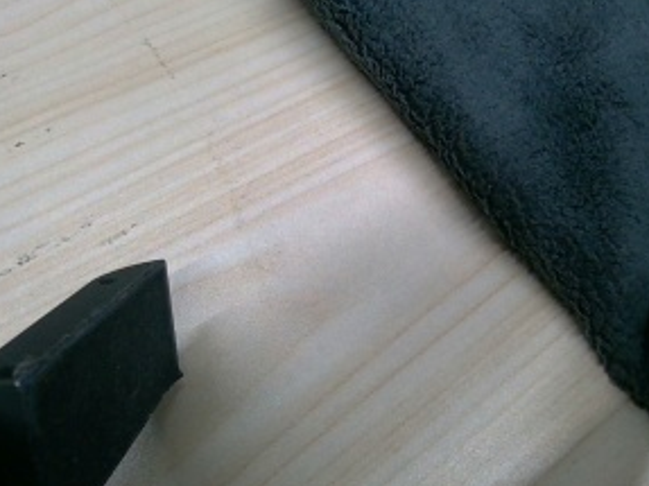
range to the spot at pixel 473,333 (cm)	10.1
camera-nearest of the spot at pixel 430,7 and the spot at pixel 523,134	spot at pixel 523,134
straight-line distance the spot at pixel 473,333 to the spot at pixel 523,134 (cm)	4.4
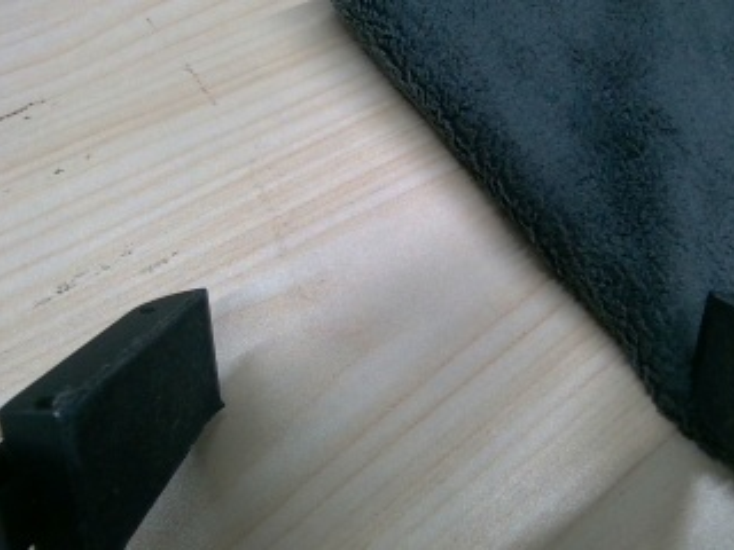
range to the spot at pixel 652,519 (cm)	8.6
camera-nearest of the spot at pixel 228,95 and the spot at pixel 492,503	spot at pixel 492,503
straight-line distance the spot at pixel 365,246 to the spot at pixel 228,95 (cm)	6.2
